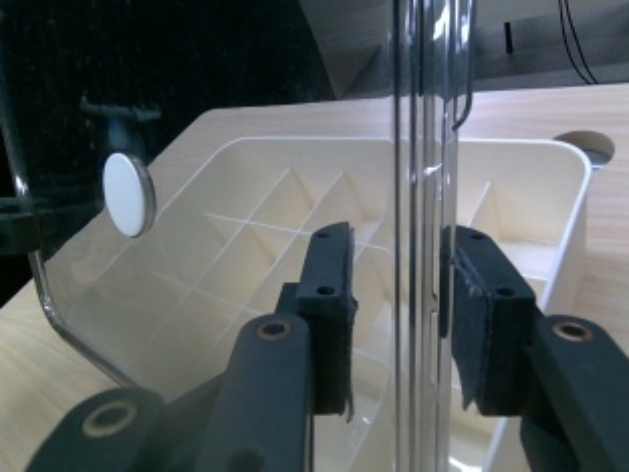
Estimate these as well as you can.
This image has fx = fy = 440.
<question>I'd like the distance from the camera to the spot at (x=309, y=303).</question>
<answer>around 0.077 meters</answer>
<question>Depth estimate for the spot at (x=545, y=257), please.</question>
<answer>around 0.254 meters</answer>
<question>How far is the spot at (x=323, y=208) from me, looking through this camera?</question>
<answer>around 0.147 meters</answer>
<question>please estimate depth for the spot at (x=502, y=43)</question>
<answer>around 1.605 meters</answer>
